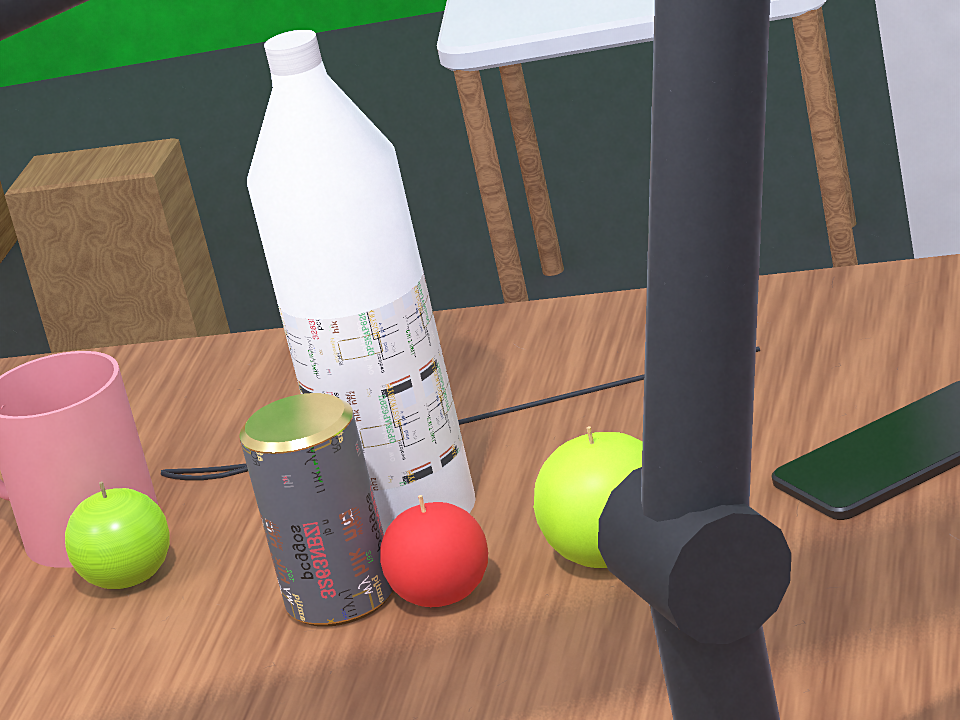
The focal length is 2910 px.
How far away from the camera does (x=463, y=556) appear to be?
1647 mm

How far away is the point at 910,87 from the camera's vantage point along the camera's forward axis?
118.18 inches

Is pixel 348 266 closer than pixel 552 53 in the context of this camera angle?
Yes

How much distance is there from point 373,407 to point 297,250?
0.351ft

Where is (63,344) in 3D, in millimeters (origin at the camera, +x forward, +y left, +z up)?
(3406, 487, 18)

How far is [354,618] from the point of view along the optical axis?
1675mm

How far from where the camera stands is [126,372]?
2.06m

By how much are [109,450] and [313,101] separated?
0.913 feet

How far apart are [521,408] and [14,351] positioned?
6.964 feet

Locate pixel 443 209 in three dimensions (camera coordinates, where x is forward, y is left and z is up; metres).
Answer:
(4.040, 0.051, 0.209)

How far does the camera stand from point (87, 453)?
1.78 meters

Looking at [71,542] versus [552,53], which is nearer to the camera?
[71,542]

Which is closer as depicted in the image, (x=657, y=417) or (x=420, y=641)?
(x=657, y=417)

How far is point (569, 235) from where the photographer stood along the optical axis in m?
3.87

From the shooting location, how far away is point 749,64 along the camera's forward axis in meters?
1.24

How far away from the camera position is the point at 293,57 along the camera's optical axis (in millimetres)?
1645

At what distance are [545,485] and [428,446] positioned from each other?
0.10 meters
